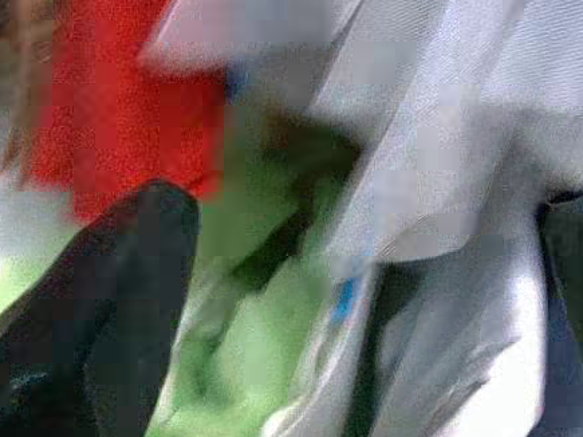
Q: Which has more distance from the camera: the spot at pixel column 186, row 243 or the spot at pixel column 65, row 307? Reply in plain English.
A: the spot at pixel column 186, row 243
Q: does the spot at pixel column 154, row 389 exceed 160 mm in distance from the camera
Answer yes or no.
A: no
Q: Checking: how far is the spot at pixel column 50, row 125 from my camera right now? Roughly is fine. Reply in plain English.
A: 170 mm or so.
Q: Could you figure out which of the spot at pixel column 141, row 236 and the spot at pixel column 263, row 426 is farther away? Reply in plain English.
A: The spot at pixel column 263, row 426 is more distant.
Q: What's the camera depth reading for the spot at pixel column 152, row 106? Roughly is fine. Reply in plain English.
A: About 159 mm.
